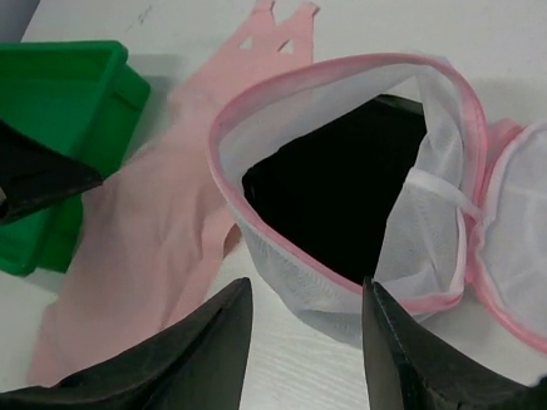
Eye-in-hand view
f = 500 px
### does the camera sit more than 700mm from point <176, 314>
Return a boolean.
false

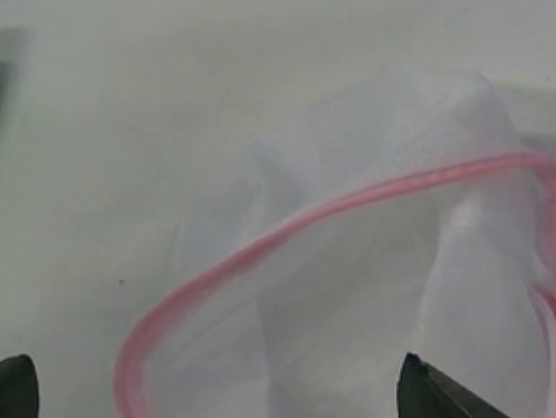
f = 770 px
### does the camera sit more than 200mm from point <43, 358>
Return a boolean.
true

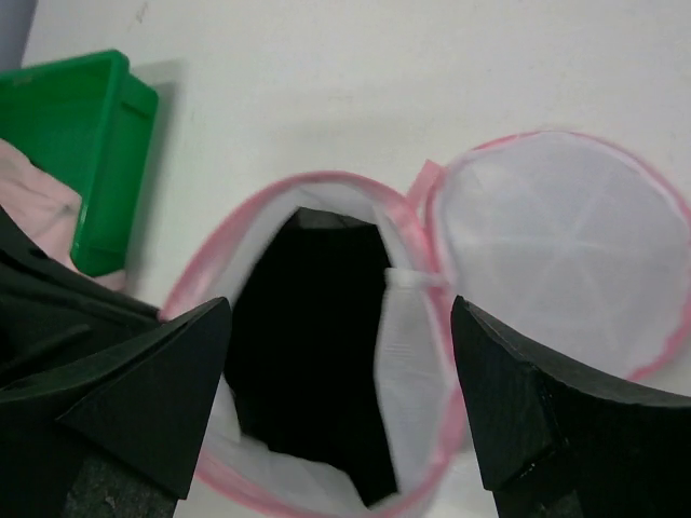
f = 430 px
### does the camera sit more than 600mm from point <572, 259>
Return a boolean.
false

